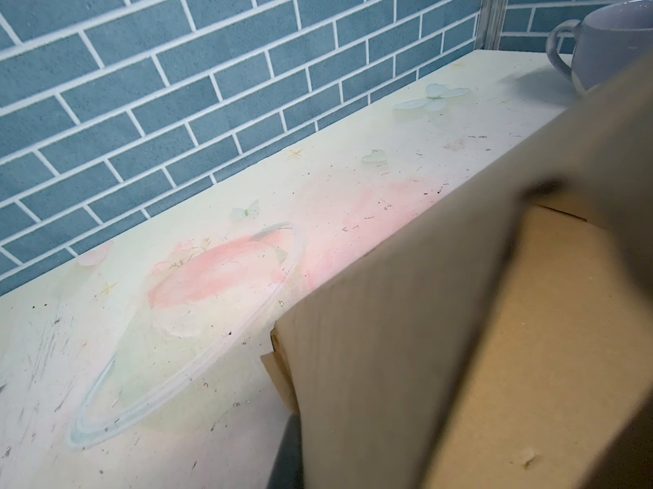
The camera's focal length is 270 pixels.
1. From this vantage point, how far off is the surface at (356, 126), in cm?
49.5
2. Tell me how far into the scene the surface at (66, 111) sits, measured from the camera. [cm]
33.9
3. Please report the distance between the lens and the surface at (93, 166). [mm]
378
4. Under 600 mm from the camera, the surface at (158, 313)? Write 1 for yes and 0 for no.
1
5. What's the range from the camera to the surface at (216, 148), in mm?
465
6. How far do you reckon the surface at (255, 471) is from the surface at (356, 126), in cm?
47.3
